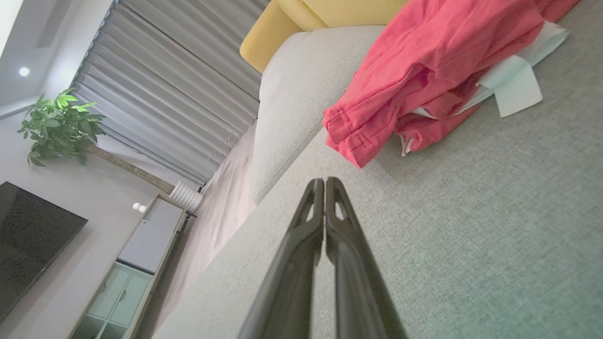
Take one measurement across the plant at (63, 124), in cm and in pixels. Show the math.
Real size ≈ 77.7 cm
Endpoints: (39, 165), (78, 100)
Size in pixels = √((78 − 39)² + (165 − 100)²) = 76 px
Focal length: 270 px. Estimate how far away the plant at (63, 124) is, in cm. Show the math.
Depth = focal length × real size / size in pixels = 270 × 77.7 / 76 = 276.0 cm
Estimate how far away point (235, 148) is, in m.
3.662
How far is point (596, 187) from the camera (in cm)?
12.1
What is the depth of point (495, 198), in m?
0.154
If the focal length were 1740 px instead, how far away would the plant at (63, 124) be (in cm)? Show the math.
Depth = focal length × real size / size in pixels = 1740 × 77.7 / 76 = 1778.9 cm
